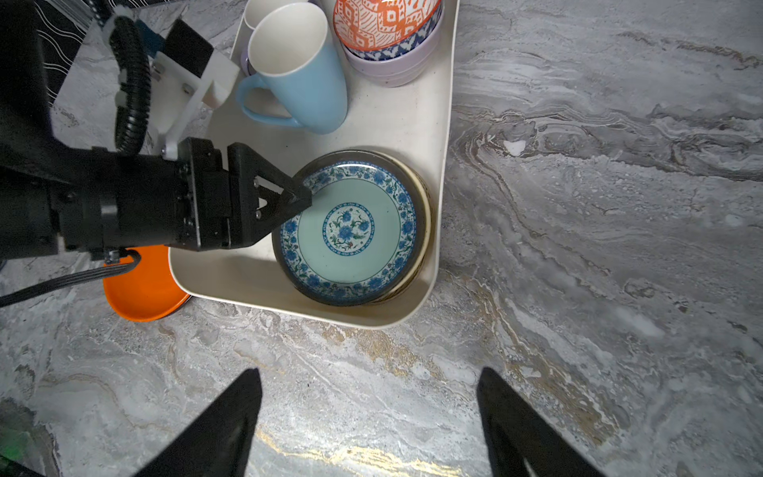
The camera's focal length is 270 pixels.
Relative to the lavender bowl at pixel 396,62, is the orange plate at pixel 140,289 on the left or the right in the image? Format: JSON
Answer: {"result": "left"}
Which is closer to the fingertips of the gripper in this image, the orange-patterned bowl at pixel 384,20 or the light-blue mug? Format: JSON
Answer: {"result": "light-blue mug"}
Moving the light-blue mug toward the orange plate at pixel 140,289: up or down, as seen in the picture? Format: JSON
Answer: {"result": "down"}
